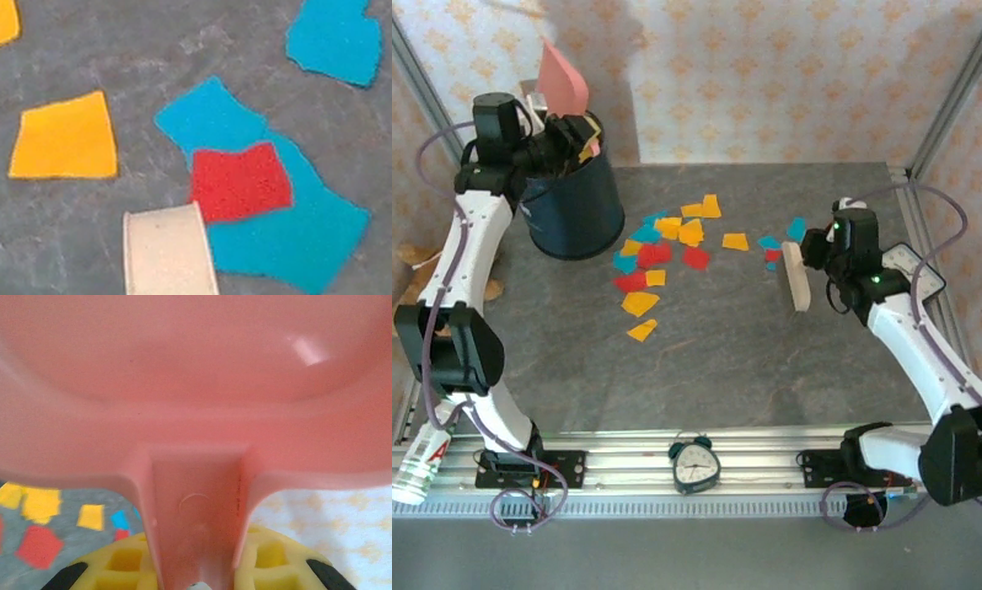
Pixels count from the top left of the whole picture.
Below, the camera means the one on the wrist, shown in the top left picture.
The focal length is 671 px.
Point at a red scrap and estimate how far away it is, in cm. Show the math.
Location: (242, 180)
Edges: (193, 188), (288, 177)
Span in pixels = sqrt((288 - 193)^2 + (188 - 177)^2) = 96 px
Physical span ≈ 4.6 cm
Distance = focal length * physical span / span in pixels = 671 * 4.6 / 96 = 32.2 cm
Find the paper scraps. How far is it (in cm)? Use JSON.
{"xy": [64, 139], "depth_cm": 36.2}
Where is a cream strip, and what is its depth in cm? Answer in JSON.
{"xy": [172, 282], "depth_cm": 16.3}
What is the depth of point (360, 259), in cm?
29.0
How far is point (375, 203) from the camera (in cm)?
29.8
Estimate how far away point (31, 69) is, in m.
0.391
